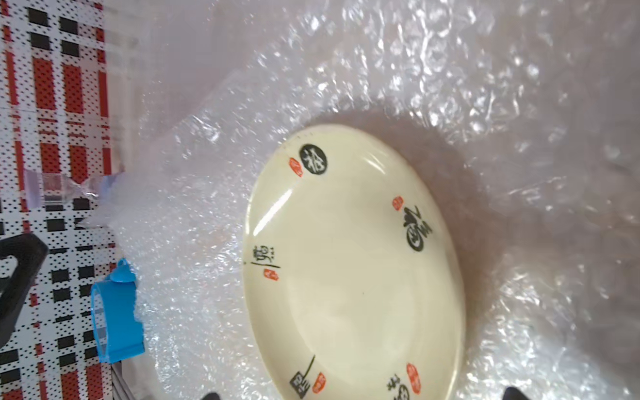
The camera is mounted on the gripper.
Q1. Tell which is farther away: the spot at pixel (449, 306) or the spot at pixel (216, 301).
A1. the spot at pixel (216, 301)

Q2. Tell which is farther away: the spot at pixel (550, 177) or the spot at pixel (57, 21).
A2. the spot at pixel (57, 21)

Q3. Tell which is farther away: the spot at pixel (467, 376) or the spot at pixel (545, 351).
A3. the spot at pixel (467, 376)

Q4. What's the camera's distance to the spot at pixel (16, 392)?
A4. 56.7 cm

